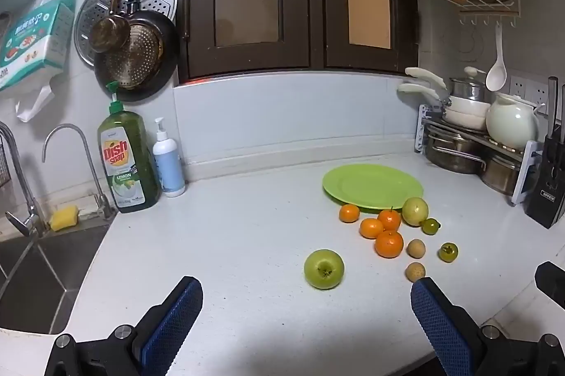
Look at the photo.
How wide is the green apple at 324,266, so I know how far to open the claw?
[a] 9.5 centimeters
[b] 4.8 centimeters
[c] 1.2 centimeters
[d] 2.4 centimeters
b
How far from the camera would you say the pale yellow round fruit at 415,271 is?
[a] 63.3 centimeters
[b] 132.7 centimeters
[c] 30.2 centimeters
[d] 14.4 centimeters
c
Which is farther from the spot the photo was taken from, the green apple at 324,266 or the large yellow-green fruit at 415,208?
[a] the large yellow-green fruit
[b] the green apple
a
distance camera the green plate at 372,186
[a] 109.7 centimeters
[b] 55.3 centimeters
b
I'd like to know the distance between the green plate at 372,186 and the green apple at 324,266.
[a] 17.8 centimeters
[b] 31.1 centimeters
b
